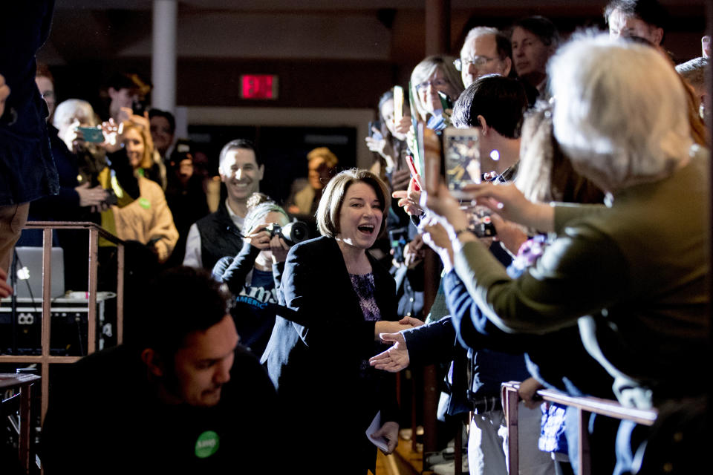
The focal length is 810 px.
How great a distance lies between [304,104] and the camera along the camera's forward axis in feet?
30.7

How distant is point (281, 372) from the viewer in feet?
9.20

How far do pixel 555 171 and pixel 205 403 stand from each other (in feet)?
3.05

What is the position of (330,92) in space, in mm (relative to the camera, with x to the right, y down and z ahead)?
(-295, -1671, 9344)

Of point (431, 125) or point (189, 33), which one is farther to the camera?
point (189, 33)

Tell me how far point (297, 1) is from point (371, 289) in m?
5.91

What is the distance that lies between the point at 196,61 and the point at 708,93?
8.58 m

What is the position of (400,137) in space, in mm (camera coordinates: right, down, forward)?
(223, -503, 4090)

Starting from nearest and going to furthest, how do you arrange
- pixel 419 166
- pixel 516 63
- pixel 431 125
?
pixel 419 166
pixel 431 125
pixel 516 63

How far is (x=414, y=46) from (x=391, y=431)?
6578mm

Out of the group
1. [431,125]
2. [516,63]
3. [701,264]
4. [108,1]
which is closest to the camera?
[701,264]

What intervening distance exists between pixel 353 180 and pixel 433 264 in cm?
115

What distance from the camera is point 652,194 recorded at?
145cm

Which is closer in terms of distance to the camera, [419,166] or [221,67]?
[419,166]

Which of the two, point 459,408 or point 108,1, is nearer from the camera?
point 459,408

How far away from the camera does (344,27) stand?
9.16 metres

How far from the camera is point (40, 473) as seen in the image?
2.72m

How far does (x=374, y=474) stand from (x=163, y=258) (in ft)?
6.99

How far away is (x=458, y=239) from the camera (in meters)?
1.66

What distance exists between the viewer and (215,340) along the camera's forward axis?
1.83 meters

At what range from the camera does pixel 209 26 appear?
9164 millimetres

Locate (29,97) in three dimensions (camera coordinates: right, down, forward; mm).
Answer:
(-911, -390, 2260)

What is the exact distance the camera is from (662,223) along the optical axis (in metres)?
1.41
